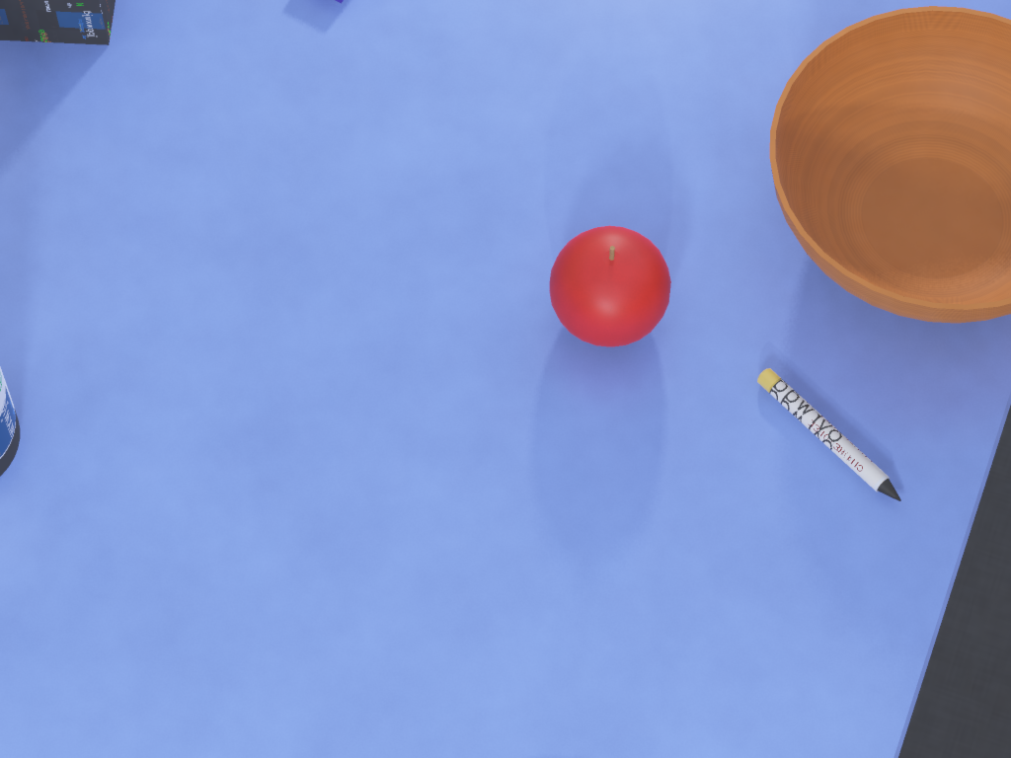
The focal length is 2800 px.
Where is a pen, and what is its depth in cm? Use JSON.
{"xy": [826, 433], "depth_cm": 142.3}
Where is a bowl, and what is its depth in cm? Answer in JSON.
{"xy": [904, 162], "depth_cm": 150.5}
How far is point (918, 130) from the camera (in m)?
1.509
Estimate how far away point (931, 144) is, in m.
1.508
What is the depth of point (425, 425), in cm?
143.6
